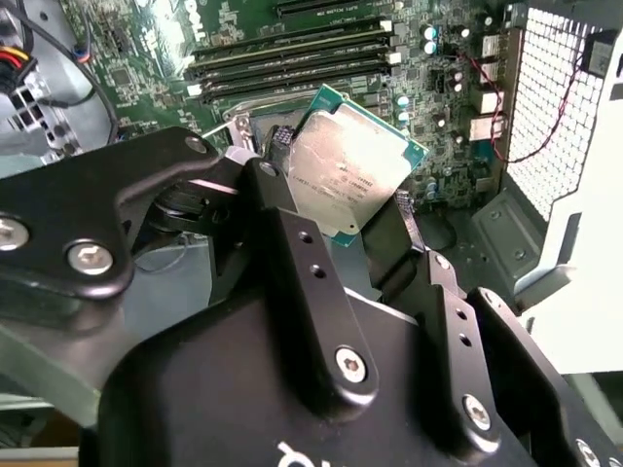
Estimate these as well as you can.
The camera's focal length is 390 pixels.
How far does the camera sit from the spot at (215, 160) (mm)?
108 millimeters
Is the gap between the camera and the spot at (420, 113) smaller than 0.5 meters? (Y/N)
Y
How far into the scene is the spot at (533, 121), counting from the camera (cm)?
23.7 centimeters
